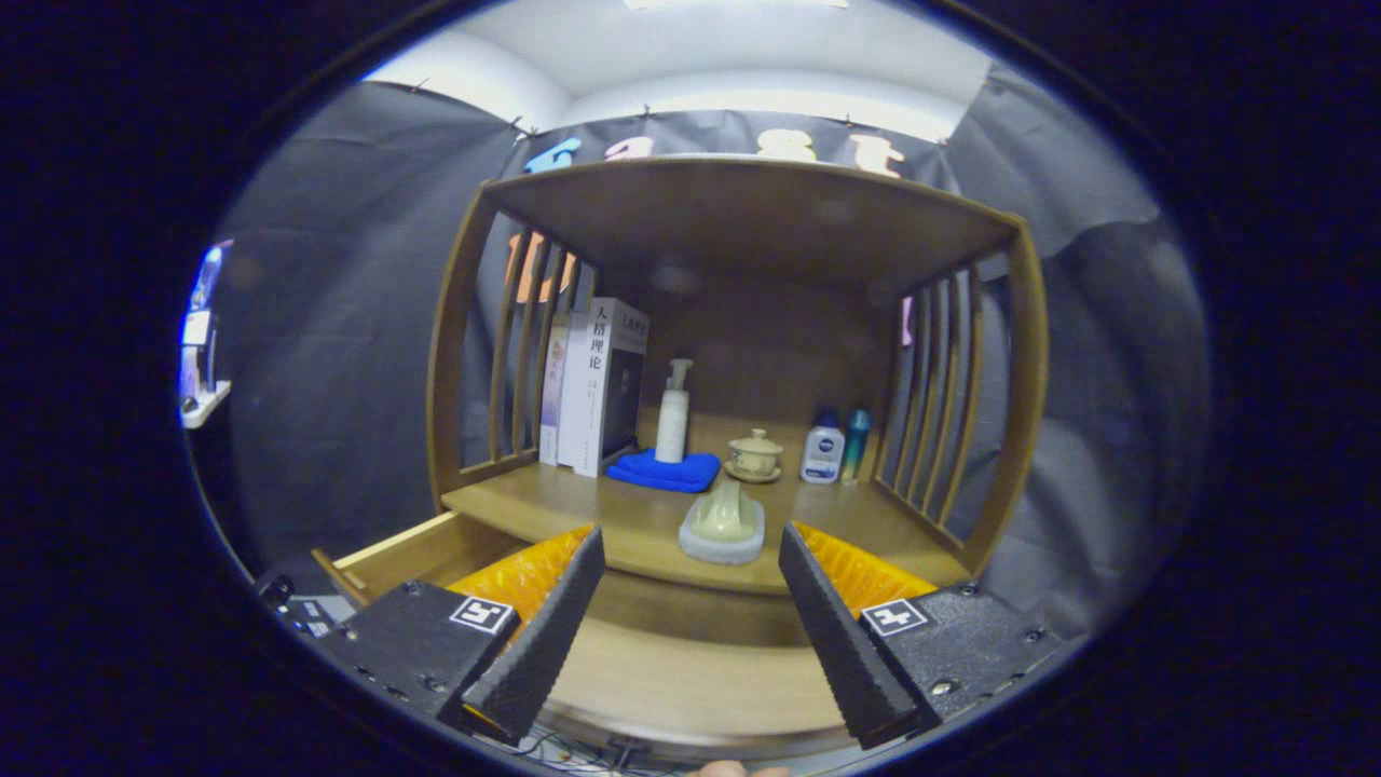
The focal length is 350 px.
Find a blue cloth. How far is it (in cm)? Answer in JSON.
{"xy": [687, 476], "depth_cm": 45.6}
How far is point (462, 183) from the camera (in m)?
0.794
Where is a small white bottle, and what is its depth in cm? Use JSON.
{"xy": [822, 454], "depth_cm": 52.5}
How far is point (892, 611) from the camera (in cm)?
6.4
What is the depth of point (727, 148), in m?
0.739
